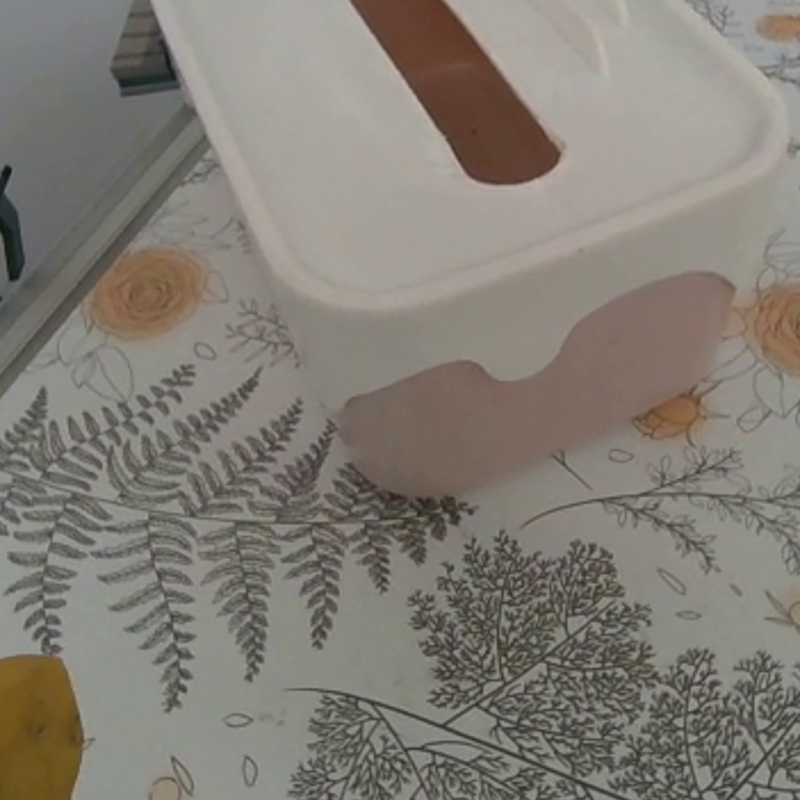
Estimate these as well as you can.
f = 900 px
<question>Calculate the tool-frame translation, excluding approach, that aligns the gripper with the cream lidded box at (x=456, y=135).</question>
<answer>1.1 centimetres left, 2.8 centimetres up.</answer>
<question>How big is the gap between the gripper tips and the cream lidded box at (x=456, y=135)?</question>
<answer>About 15.4 centimetres.</answer>
